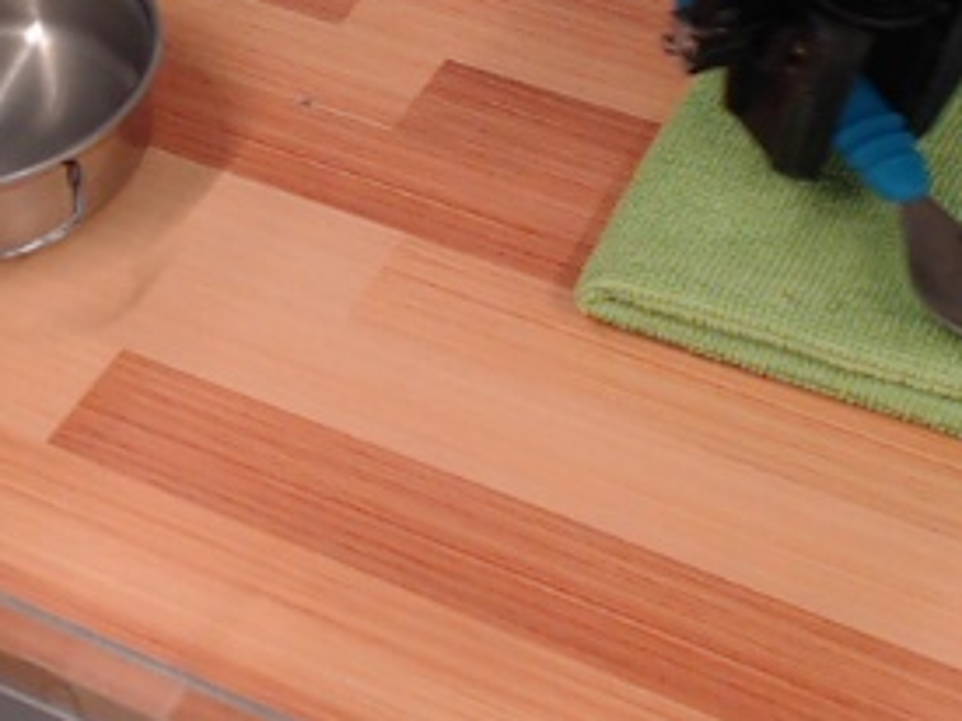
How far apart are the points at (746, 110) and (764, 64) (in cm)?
1.5
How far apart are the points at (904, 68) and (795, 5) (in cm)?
5.2
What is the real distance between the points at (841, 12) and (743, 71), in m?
0.042
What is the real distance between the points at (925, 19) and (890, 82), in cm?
2.2
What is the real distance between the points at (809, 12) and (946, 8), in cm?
4.2
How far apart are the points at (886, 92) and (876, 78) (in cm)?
0.4
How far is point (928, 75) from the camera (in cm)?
46.5
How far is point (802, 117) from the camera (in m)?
0.448
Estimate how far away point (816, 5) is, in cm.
42.9
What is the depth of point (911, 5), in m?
0.453
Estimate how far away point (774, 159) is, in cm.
46.3
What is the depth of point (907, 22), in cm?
46.7
